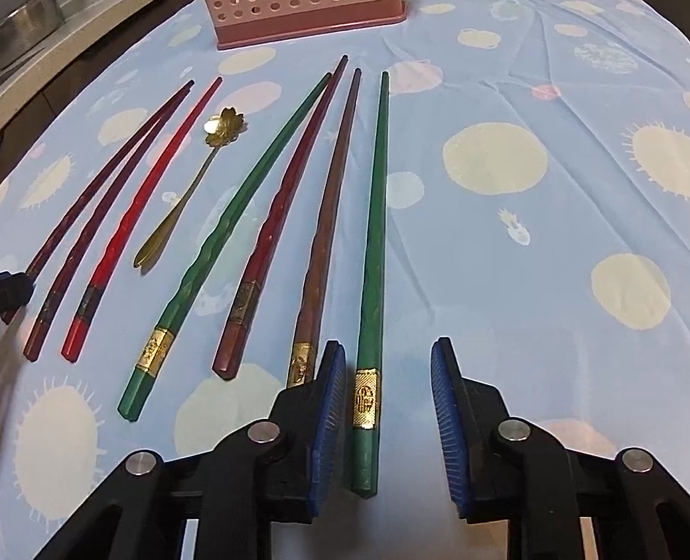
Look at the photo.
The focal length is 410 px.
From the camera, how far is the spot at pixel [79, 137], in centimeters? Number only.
30.6

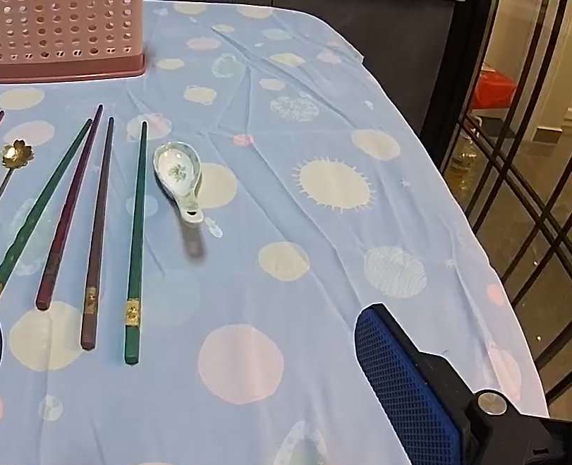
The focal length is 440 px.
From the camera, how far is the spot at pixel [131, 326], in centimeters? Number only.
22.5

